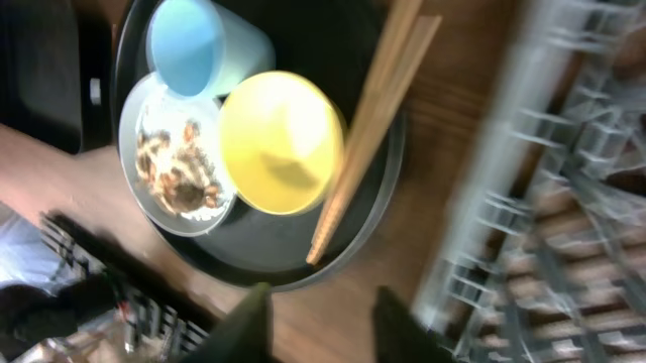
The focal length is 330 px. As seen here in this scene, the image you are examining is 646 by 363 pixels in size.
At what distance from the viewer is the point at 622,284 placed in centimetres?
22.2

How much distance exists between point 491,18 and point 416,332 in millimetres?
248

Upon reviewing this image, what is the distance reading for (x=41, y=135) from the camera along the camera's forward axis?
0.48 meters

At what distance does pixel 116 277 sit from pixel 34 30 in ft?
1.25

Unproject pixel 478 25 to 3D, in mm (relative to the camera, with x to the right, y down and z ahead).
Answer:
(117, -114, 239)

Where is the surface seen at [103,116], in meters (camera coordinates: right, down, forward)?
(-0.282, -0.084, 0.424)

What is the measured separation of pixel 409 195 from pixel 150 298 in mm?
375

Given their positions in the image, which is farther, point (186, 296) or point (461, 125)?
point (186, 296)

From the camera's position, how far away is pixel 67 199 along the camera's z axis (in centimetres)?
53.2

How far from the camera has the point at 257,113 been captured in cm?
31.2

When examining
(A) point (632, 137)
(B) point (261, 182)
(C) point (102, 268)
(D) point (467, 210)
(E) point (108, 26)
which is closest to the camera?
(D) point (467, 210)

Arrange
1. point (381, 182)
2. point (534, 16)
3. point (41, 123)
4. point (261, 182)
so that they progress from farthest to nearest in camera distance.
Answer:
1. point (41, 123)
2. point (261, 182)
3. point (381, 182)
4. point (534, 16)

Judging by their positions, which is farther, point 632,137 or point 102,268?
point 102,268

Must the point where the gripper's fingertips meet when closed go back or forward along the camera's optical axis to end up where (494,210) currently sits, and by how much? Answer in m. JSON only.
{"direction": "forward", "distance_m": 0.145}

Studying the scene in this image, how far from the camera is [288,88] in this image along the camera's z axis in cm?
29.6

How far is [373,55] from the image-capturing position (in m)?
0.27

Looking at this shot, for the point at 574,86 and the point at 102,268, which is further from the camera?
the point at 102,268

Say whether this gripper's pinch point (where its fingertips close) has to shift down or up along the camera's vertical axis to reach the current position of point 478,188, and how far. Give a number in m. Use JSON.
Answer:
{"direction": "up", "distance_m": 0.031}

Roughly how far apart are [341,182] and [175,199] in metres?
0.22

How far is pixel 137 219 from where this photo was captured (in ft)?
1.51

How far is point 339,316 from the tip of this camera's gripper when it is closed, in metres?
0.27

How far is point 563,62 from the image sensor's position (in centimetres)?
21.0

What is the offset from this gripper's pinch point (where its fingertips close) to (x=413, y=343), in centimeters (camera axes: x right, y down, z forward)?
(1.8, -0.4, -3.3)

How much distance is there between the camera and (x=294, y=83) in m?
0.26

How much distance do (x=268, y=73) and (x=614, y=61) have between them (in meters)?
0.23

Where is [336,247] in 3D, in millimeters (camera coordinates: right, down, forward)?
(16, 65, 320)

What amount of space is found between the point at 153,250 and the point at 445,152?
40.6 cm
